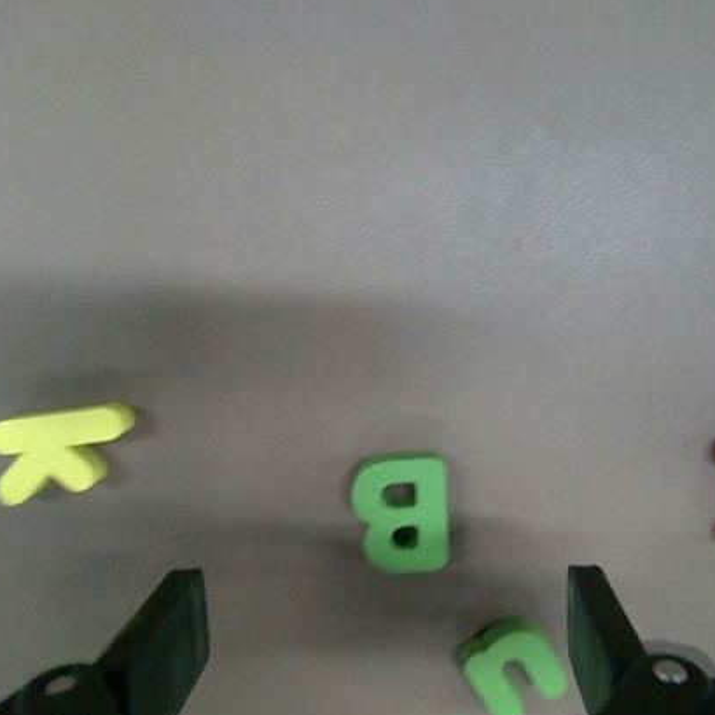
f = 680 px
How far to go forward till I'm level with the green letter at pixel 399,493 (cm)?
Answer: Approximately 2.3 cm.
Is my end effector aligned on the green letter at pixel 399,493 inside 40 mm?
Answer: yes
